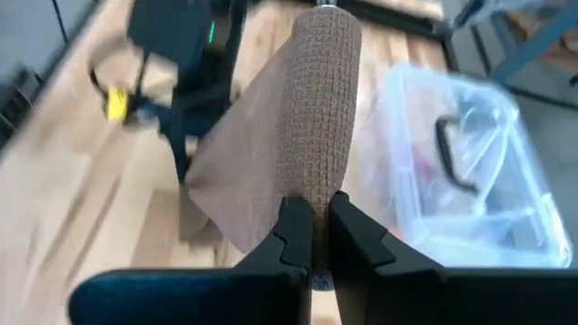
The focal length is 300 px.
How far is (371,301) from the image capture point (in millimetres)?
61

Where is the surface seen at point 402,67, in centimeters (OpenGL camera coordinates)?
(14.7, 12.4, -38.6)

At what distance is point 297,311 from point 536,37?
1795 millimetres

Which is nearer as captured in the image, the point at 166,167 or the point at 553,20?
the point at 166,167

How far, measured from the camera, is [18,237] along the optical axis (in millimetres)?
327

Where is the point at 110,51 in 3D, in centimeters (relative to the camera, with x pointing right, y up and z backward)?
(-28.9, 17.9, -47.8)

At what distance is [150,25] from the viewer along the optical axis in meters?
0.214

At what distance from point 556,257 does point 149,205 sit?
0.452 meters

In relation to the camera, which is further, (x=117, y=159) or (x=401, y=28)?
(x=401, y=28)

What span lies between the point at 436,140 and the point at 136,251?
14.72 inches

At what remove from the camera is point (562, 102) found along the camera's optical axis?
2.071 metres

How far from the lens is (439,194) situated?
310 millimetres

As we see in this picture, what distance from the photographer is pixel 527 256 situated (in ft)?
0.948

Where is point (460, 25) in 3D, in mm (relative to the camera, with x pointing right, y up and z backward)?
(1032, 824, -1769)

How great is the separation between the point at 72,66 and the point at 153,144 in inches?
7.25

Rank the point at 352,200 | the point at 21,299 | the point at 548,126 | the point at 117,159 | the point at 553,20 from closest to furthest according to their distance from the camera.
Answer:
1. the point at 21,299
2. the point at 117,159
3. the point at 352,200
4. the point at 553,20
5. the point at 548,126

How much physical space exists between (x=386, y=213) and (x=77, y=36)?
56.4 cm

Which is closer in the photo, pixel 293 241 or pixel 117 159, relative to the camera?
pixel 293 241

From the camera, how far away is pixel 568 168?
176.2 cm

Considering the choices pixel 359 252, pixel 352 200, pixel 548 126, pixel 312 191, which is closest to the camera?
pixel 359 252

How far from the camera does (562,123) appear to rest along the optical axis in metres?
1.954

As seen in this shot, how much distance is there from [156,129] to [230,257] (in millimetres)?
213

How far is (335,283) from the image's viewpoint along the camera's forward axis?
0.288 ft
